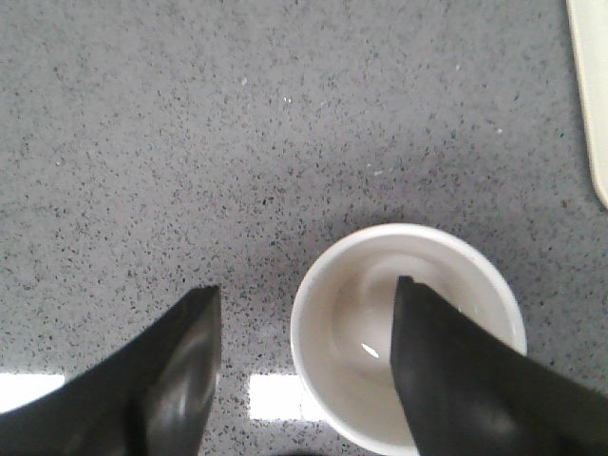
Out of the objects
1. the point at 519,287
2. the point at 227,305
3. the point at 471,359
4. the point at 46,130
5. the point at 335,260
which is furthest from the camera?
the point at 46,130

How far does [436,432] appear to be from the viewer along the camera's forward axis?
0.093 metres

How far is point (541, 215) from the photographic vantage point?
278 millimetres

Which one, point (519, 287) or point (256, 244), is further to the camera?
point (256, 244)

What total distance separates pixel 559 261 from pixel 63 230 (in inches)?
12.55

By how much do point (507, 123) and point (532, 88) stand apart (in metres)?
0.027

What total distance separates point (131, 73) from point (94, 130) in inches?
1.94

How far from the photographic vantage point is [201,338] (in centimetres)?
9.9

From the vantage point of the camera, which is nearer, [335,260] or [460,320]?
[460,320]

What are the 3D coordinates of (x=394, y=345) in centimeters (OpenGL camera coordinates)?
(2.3, -3.5, -11.8)

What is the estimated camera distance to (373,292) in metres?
0.281

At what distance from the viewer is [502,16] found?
0.308 metres

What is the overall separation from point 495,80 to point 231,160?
0.179m

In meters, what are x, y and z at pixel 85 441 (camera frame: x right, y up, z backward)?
(-0.028, -0.030, -0.060)

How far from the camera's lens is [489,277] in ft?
0.642

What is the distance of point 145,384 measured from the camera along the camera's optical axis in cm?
7.4

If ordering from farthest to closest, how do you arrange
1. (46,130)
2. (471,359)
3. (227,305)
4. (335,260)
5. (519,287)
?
1. (46,130)
2. (227,305)
3. (519,287)
4. (335,260)
5. (471,359)

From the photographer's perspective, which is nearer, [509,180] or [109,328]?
[509,180]

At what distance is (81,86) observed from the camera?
346 mm

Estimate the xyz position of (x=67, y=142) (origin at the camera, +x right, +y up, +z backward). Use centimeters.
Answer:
(-17.0, 4.7, -33.8)

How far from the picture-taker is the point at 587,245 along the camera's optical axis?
0.271m

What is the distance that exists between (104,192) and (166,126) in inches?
2.46

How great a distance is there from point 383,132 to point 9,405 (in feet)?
0.992
